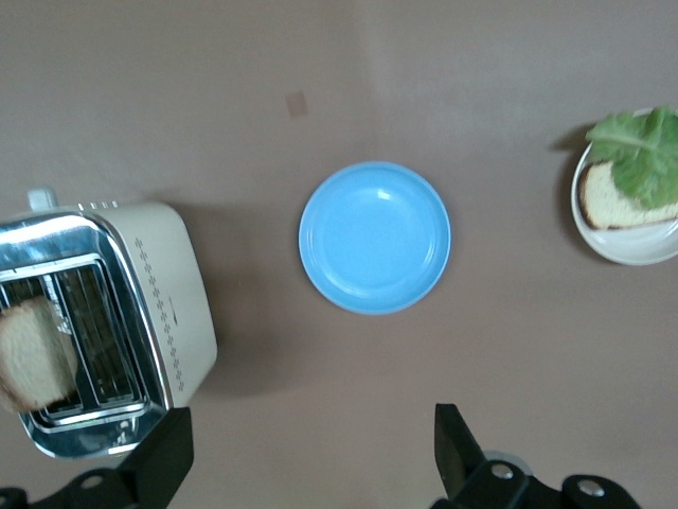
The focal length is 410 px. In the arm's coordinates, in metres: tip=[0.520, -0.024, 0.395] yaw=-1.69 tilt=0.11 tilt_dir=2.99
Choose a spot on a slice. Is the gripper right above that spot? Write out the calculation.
Slice: pixel (38, 357)
Spot straight below the gripper: (335, 248)
Error right in the picture ≈ -0.278 m
Error up in the picture ≈ -0.068 m
Picture right, in the arm's axes = (cos(yaw), sin(yaw)) = (cos(-1.69), sin(-1.69)) = (-0.119, -0.993)
Picture up, in the arm's axes = (-sin(yaw), cos(yaw)) = (0.993, -0.119)
Move = error right * picture right + error up * picture up = -0.278 * (-0.119, -0.993) + (-0.068) * (0.993, -0.119) = (-0.034, 0.284) m
Target = tip + move = (0.520, -0.024) + (-0.034, 0.284) = (0.486, 0.260) m
Length of the move = sqrt((-0.034)^2 + 0.284^2) = 0.286 m
Lined up (within 0.02 m)? 0.286 >= 0.02, so no
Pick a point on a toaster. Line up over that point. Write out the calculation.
Toaster: pixel (113, 265)
Spot straight below the gripper: (335, 248)
Error right in the picture ≈ -0.203 m
Error up in the picture ≈ 0.017 m (measured parallel to the ground, though from here the point appears below the landing spot)
Picture right, in the arm's axes = (cos(yaw), sin(yaw)) = (cos(-1.69), sin(-1.69)) = (-0.119, -0.993)
Picture up, in the arm's axes = (-sin(yaw), cos(yaw)) = (0.993, -0.119)
Move = error right * picture right + error up * picture up = -0.203 * (-0.119, -0.993) + 0.017 * (0.993, -0.119) = (0.041, 0.200) m
Target = tip + move = (0.520, -0.024) + (0.041, 0.200) = (0.561, 0.176) m
Length of the move = sqrt(0.041^2 + 0.200^2) = 0.204 m
Lined up to begin with (within 0.02 m)? 0.204 >= 0.02, so no
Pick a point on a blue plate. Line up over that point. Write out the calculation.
Blue plate: pixel (375, 232)
Spot straight below the gripper: (335, 248)
Error right in the picture ≈ 0.054 m
Error up in the picture ≈ 0.020 m
Picture right, in the arm's axes = (cos(yaw), sin(yaw)) = (cos(-1.69), sin(-1.69)) = (-0.119, -0.993)
Picture up, in the arm's axes = (-sin(yaw), cos(yaw)) = (0.993, -0.119)
Move = error right * picture right + error up * picture up = 0.054 * (-0.119, -0.993) + 0.020 * (0.993, -0.119) = (0.013, -0.056) m
Target = tip + move = (0.520, -0.024) + (0.013, -0.056) = (0.533, -0.080) m
Length of the move = sqrt(0.013^2 + (-0.056)^2) = 0.057 m
Lined up to begin with (within 0.02 m)? 0.057 >= 0.02, so no
